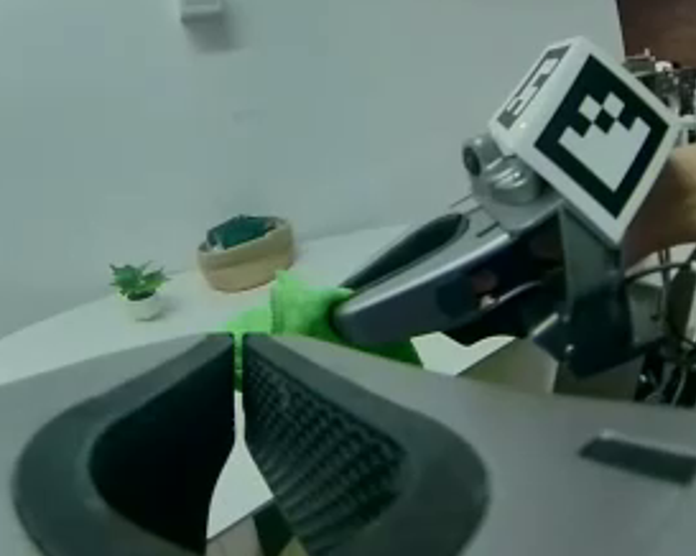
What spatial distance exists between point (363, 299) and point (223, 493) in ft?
0.888

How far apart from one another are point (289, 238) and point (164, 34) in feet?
1.655

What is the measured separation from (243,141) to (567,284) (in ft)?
2.386

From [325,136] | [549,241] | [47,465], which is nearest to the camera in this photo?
[47,465]

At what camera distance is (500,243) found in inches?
7.47

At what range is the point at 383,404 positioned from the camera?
0.081 m

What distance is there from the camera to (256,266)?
0.724m

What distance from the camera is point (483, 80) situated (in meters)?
1.078

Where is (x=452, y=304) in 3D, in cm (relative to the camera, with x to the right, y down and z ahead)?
(5.2, 1.4, 20.6)

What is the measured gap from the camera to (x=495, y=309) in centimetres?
22.3

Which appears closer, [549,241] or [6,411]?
[6,411]

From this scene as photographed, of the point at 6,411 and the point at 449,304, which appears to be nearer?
the point at 6,411

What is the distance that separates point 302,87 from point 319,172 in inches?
8.01

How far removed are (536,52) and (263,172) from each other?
1073 mm

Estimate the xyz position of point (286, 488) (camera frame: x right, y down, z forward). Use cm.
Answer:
(-1.3, 5.5, 10.1)

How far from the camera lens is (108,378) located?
74 mm

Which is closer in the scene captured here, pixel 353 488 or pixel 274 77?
pixel 353 488

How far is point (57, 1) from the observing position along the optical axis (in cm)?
46.2

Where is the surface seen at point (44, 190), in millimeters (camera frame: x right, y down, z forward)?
(-590, -137, 595)

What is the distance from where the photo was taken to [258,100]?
753 mm

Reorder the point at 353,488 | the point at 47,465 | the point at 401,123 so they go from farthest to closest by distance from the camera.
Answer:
the point at 401,123
the point at 353,488
the point at 47,465

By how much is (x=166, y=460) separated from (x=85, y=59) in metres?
0.790

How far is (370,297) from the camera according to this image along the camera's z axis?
213 mm
